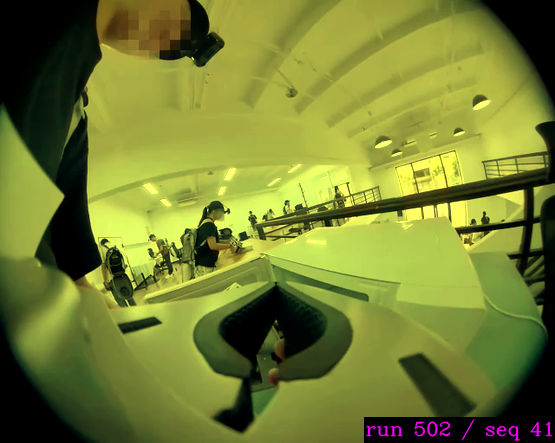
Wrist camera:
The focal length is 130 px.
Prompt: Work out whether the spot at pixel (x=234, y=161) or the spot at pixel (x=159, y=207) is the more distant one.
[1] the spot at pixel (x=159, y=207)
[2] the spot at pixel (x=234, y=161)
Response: 1

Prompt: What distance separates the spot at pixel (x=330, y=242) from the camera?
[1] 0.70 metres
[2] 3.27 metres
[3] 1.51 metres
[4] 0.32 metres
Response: 4

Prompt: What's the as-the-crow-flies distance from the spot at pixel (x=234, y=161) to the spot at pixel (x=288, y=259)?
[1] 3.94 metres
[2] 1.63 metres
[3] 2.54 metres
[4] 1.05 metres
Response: 3

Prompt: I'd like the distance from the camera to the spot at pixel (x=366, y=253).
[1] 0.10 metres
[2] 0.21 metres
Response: 2

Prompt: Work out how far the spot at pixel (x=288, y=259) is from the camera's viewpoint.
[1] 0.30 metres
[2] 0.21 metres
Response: 1

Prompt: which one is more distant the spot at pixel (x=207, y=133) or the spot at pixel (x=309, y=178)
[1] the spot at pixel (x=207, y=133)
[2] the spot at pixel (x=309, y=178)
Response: 2

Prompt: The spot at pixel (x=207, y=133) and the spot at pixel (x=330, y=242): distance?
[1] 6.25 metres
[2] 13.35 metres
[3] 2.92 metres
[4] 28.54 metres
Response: 3

